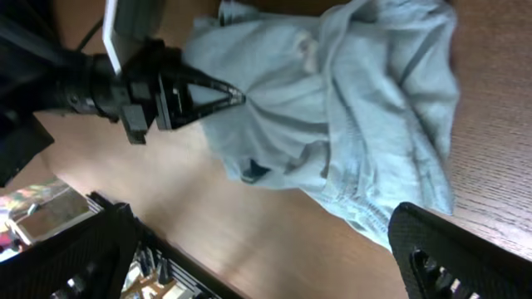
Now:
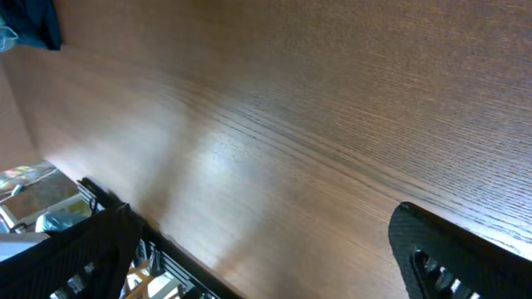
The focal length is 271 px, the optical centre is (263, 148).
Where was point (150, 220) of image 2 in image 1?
[158, 230]
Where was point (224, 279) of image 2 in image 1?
[229, 282]
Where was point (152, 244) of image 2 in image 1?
[159, 252]
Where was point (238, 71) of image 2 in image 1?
hidden
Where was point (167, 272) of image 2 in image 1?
[176, 280]
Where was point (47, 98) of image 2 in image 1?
[56, 117]
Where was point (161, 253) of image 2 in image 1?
[168, 261]
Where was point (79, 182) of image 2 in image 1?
[88, 196]
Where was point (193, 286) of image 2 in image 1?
[200, 291]
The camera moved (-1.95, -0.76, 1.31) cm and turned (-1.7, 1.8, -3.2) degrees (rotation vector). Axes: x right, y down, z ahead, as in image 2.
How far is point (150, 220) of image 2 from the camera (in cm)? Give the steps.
Same point in image 1: (158, 230)
Lens distortion: small
With the camera's turn undone = (158, 230) rotated by (1.7, -1.8, 3.2) degrees = (145, 216)
Disparity in x = 145 - 150 = -5 px, too small to triangulate
Depth by eye ≈ 57.3 cm
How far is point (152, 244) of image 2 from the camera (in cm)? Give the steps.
Same point in image 1: (159, 252)
Lens distortion: small
With the camera's turn undone = (159, 252) rotated by (1.7, -1.8, 3.2) degrees = (145, 238)
Disparity in x = 145 - 152 = -7 px, too small to triangulate
Depth by eye ≈ 56.4 cm
